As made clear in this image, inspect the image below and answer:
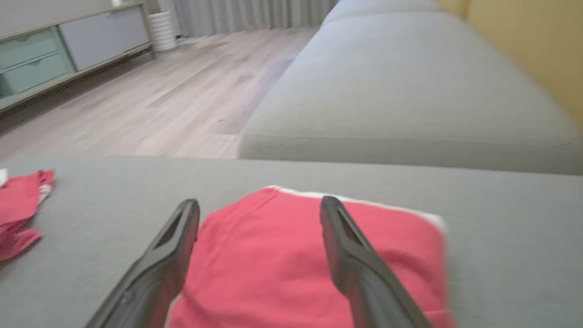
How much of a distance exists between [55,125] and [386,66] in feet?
6.059

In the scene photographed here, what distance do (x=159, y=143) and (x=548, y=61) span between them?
1275mm

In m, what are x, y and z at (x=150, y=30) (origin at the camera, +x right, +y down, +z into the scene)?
(-1.320, -1.256, 2.746)

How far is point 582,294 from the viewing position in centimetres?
20.3

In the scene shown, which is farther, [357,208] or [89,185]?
[89,185]

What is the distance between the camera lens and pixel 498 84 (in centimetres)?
58.6

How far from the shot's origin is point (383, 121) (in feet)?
1.684

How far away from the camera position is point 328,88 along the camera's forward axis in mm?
616

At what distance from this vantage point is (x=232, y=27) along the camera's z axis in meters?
3.590

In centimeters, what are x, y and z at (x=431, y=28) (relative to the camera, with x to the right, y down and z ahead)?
(43.0, -41.8, 99.9)

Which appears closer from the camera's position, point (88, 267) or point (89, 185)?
point (88, 267)

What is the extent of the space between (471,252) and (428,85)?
0.419 metres

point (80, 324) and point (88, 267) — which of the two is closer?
point (80, 324)

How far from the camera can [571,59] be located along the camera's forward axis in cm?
57.6

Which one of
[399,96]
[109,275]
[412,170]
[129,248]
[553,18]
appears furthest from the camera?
[553,18]

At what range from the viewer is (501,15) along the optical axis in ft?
3.073

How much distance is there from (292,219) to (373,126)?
0.341m

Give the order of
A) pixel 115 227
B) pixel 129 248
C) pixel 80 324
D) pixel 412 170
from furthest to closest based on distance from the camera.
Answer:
pixel 412 170
pixel 115 227
pixel 129 248
pixel 80 324

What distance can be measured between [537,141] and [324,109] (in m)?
0.312

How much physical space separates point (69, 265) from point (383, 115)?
47.8 cm

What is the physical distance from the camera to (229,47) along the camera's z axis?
9.538 feet

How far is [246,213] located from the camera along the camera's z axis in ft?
0.685

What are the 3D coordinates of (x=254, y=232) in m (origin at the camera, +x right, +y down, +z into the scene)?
(-0.024, 0.045, 0.193)
